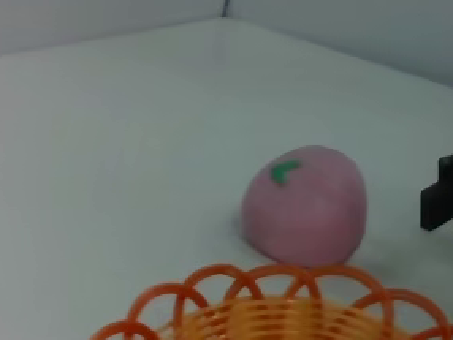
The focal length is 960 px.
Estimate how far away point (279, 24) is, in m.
0.881
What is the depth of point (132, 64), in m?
0.715
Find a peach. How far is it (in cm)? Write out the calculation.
Position in the image: (303, 204)
Edges: (241, 206), (366, 206)
Span in pixels = 366 − 241 = 125 px
Physical span ≈ 6.0 cm
Depth = focal length × physical span / span in pixels = 960 × 6.0 / 125 = 46.1 cm
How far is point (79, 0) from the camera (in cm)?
70.8
